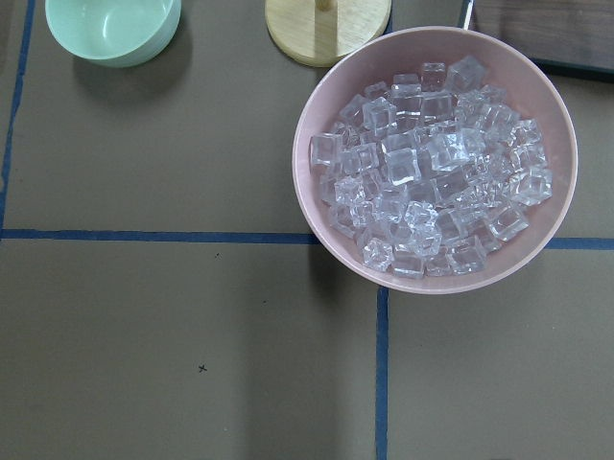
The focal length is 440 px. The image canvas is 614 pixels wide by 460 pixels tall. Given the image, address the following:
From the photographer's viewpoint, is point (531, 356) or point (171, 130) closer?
point (531, 356)

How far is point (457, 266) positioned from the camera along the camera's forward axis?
350 mm

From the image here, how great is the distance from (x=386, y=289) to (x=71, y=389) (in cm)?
32.1

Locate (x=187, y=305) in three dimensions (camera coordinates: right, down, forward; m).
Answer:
(-0.117, 0.075, 0.431)

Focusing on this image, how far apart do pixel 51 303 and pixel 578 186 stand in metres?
0.520

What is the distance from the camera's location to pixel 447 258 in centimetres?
35.2

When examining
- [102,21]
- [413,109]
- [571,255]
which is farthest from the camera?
[102,21]

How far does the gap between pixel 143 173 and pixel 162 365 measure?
0.193 m

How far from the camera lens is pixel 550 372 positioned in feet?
1.253

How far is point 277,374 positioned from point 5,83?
439mm

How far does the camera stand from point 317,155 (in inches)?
14.56

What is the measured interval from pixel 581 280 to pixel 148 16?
50.2cm

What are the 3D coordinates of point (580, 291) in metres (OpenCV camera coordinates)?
(0.239, 0.056, 0.388)

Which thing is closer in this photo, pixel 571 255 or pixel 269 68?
pixel 571 255

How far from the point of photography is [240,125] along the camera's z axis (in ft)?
1.481

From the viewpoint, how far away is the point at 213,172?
44.8 cm

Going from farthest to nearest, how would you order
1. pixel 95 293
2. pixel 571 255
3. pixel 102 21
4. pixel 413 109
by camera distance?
pixel 102 21
pixel 95 293
pixel 571 255
pixel 413 109

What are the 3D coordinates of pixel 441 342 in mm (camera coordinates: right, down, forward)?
(119, 102, 396)

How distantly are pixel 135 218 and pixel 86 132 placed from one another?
11.3 centimetres

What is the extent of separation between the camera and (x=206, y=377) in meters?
0.418

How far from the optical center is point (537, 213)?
338mm

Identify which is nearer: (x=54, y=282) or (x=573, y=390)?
(x=573, y=390)

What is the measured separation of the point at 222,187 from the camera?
44.4 centimetres
